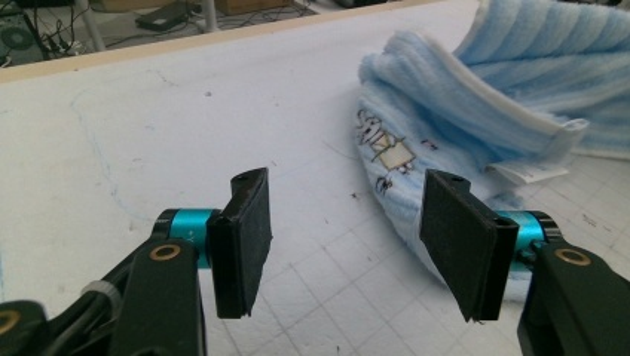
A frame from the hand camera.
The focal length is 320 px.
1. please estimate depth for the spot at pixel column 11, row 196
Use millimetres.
177 mm
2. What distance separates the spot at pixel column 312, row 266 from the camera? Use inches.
6.3 in
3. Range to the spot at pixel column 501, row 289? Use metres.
0.070 m
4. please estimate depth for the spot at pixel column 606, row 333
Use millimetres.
49 mm
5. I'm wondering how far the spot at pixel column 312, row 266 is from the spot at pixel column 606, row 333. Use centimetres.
12.3 cm
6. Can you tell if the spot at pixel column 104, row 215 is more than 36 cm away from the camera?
no
